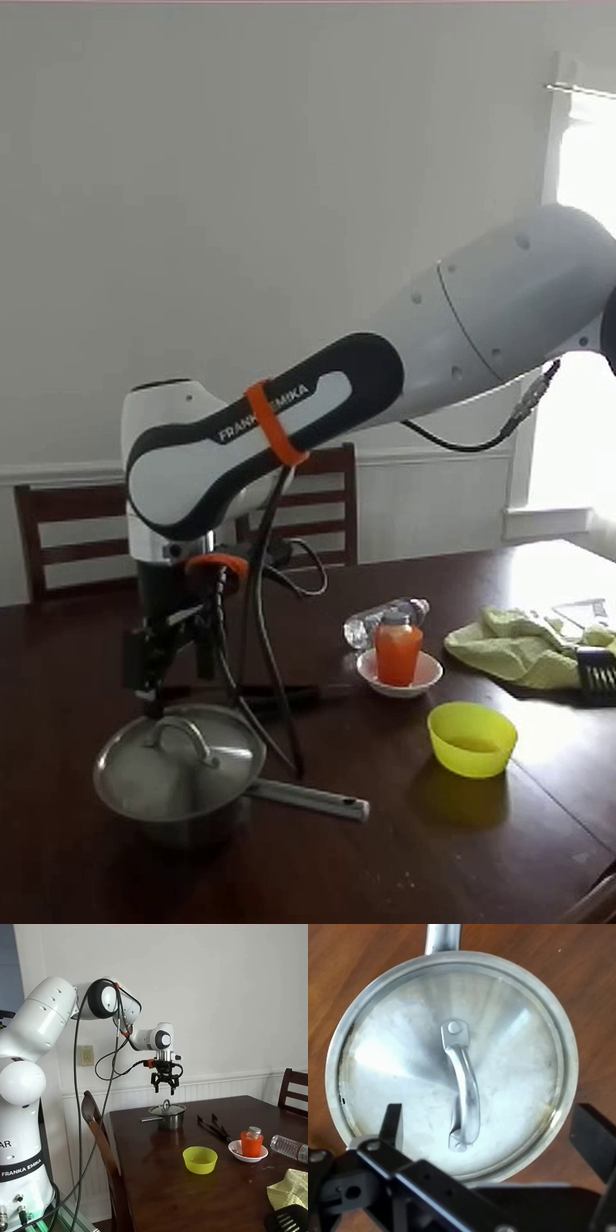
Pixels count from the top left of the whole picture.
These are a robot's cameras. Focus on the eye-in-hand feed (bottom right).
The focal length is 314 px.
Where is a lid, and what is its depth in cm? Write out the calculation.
Location: (405, 1094)
Endpoints: (352, 1002), (553, 1139)
Span in the image = √((553 - 352)² + (1139 - 1002)²) = 243 px
Real span ≈ 18.5 cm
Depth = focal length · real span / span in the image = 314 · 18.5 / 243 = 23.9 cm
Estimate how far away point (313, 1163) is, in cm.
10.4
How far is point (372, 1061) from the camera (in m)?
0.226
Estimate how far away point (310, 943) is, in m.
0.285
